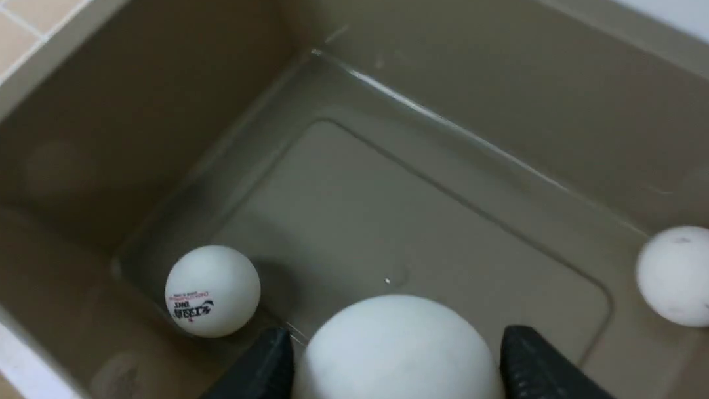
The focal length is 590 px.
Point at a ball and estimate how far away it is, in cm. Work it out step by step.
Pixel: (399, 382)
Edge pixels: (296, 369), (497, 369)
Apparent span = 497 - 296 = 201 px
Physical span ≈ 3.7 cm
Depth = focal length * physical span / apparent span = 590 * 3.7 / 201 = 10.9 cm
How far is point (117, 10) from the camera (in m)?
0.246
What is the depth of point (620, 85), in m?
0.229
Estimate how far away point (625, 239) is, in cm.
27.4
